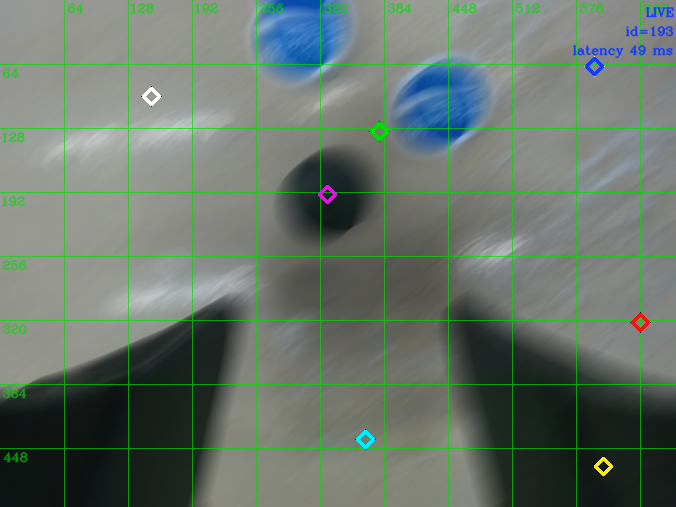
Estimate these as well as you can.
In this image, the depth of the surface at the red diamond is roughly 0.166 metres.
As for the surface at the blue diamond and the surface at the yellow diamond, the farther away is the surface at the blue diamond.
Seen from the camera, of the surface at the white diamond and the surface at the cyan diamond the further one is the surface at the cyan diamond.
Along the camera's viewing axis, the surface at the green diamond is 0.150 metres out.
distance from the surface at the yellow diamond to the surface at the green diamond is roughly 0.120 metres
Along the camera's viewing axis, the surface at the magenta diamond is 0.147 metres out.
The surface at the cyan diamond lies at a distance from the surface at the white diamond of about 0.169 metres.
